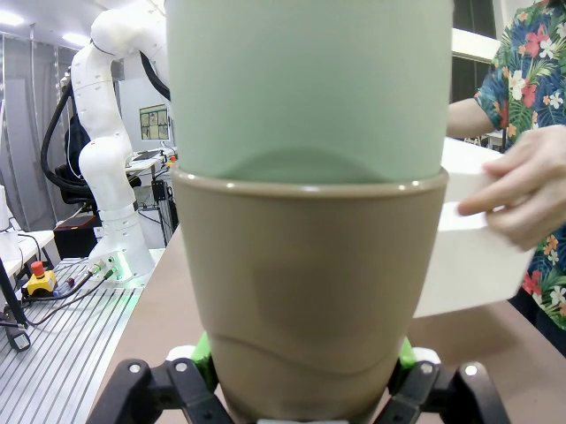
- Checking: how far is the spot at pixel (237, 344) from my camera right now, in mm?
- 80 millimetres.
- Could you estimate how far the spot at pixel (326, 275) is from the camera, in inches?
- 2.5 inches.
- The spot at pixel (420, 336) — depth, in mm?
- 375 millimetres.
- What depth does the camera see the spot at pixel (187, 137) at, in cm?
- 6.7 centimetres.
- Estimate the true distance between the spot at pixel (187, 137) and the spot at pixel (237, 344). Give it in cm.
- 5.4 centimetres.
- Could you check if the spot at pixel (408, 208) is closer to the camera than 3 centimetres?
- No.
